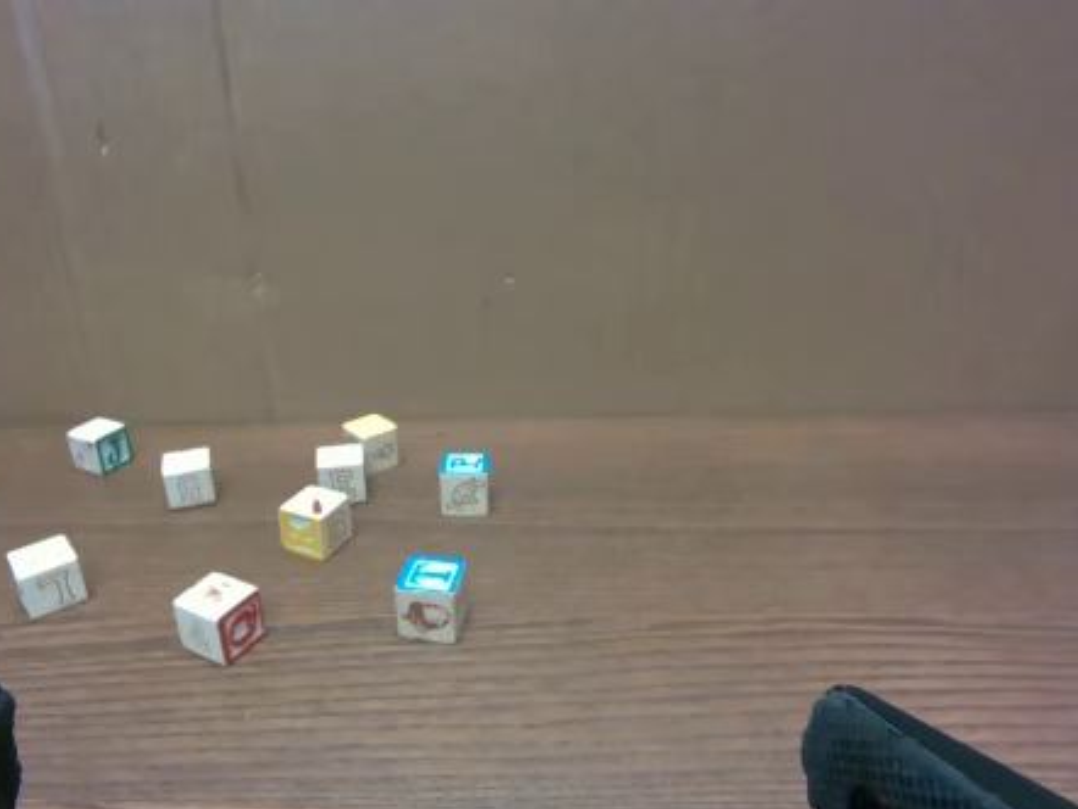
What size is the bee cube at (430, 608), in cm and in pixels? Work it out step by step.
Actual size ≈ 4.1 cm
Opposite edges: (430, 556), (430, 639)
Apparent size = 639 − 556 = 83 px
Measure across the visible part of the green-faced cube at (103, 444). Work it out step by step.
Actual size ≈ 4.2 cm
Opposite edges: (74, 459), (127, 433)
Apparent size = √((127 − 74)² + (459 − 433)²) = 59 px
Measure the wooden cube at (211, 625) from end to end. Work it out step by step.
Actual size ≈ 4.5 cm
Opposite edges: (188, 648), (252, 585)
Apparent size = √((252 − 188)² + (648 − 585)²) = 90 px
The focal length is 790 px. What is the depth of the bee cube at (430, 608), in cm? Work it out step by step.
Depth = focal length × actual size / apparent size = 790 × 4.1 / 83 = 39.0 cm
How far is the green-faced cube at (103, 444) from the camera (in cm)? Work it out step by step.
Depth = focal length × actual size / apparent size = 790 × 4.2 / 59 = 56.2 cm
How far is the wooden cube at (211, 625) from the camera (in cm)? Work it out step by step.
Depth = focal length × actual size / apparent size = 790 × 4.5 / 90 = 39.5 cm
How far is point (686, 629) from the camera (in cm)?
39.1
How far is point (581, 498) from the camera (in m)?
0.51
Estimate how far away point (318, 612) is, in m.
0.42
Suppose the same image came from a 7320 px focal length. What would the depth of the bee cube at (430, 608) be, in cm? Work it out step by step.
Depth = focal length × actual size / apparent size = 7320 × 4.1 / 83 = 361.6 cm
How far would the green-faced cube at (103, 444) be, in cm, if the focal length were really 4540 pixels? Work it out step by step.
Depth = focal length × actual size / apparent size = 4540 × 4.2 / 59 = 323.2 cm
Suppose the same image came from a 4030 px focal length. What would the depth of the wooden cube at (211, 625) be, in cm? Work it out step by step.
Depth = focal length × actual size / apparent size = 4030 × 4.5 / 90 = 201.5 cm
